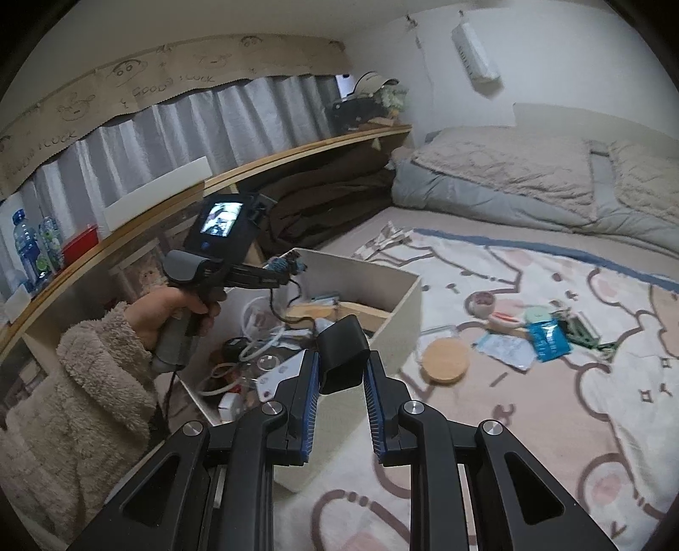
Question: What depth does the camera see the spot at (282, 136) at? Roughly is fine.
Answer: From the lens, the spot at (282, 136) is about 98 cm away.

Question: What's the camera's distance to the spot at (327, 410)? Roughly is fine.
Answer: Along the camera's viewing axis, the spot at (327, 410) is 23 cm out.

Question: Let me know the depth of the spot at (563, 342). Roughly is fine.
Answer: From the lens, the spot at (563, 342) is about 28 cm away.

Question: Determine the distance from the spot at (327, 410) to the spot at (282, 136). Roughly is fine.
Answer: The 3D distance between the spot at (327, 410) and the spot at (282, 136) comes to 111 cm.

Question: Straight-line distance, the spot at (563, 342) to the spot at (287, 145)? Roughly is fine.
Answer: The 3D distance between the spot at (563, 342) and the spot at (287, 145) comes to 117 cm.

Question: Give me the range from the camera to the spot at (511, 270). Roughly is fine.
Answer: Measured from the camera, the spot at (511, 270) is 47 cm away.

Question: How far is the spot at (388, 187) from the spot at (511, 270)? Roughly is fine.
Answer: The distance separating the spot at (388, 187) and the spot at (511, 270) is roughly 59 cm.

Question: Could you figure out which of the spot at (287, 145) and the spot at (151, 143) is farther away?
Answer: From the camera's viewpoint, the farther of the spot at (287, 145) and the spot at (151, 143) is the spot at (287, 145).

